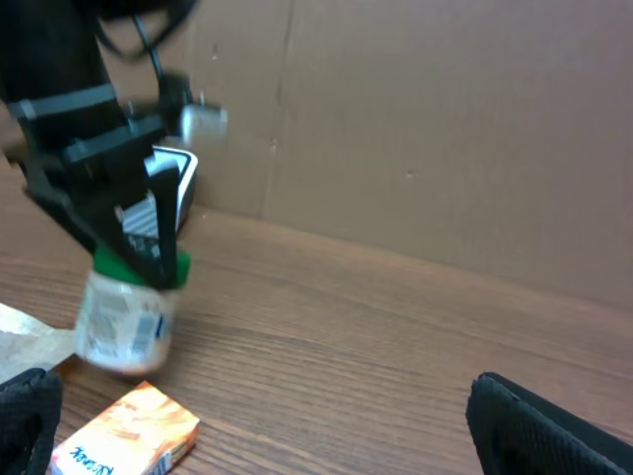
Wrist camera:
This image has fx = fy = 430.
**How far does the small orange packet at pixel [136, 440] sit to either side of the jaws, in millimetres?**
Around 78 millimetres to the left.

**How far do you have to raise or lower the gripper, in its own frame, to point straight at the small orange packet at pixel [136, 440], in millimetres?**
It's 146 millimetres down in the gripper's frame.

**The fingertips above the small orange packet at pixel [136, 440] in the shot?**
Yes.

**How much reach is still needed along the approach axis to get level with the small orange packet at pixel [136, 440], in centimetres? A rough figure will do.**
About 11 centimetres, forward only.

